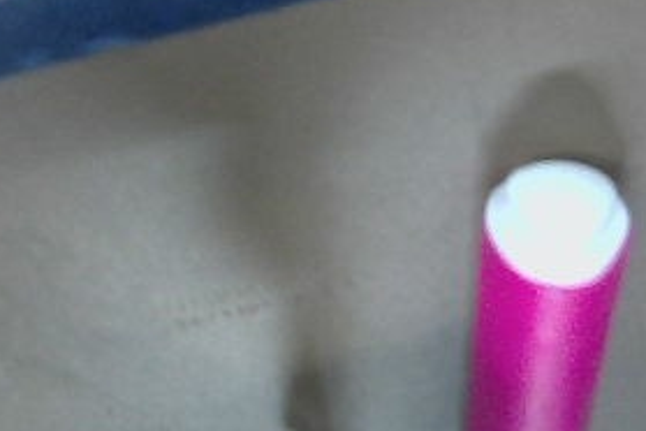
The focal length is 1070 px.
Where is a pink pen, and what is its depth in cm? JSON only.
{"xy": [554, 246], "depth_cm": 10.9}
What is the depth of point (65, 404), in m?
0.142
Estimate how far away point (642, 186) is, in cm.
12.0
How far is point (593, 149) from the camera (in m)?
0.116
